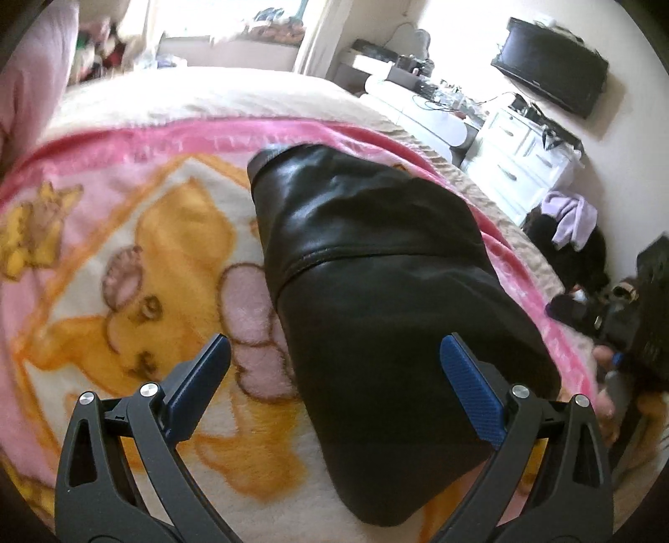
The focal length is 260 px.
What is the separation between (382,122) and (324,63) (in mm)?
1923

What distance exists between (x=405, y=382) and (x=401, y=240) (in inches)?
3.96

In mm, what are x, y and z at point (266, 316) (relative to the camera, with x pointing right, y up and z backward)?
(-57, -43, -211)

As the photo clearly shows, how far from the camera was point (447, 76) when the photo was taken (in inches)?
58.83

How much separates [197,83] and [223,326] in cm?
99.1

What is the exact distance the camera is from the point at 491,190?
116.3cm

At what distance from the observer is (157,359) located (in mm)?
151

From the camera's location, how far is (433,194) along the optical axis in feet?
0.73

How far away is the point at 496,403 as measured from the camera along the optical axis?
6.1 centimetres

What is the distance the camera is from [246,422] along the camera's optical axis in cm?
14.9

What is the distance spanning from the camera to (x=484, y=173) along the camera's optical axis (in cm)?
119.1

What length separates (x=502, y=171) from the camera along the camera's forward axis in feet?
3.56

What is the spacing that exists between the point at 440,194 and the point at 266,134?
0.37 metres

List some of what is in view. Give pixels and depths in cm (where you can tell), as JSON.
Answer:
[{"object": "pink cartoon blanket", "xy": [125, 250], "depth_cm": 19.9}, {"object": "wall TV", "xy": [551, 75]}, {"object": "black leather-look garment", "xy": [376, 292], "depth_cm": 14.6}]

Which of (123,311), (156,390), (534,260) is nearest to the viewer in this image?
(156,390)

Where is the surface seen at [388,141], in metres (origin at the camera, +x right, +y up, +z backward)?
(0.131, 0.296, -0.549)

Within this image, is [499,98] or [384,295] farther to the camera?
[499,98]

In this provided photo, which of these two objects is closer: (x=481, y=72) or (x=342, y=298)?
(x=342, y=298)
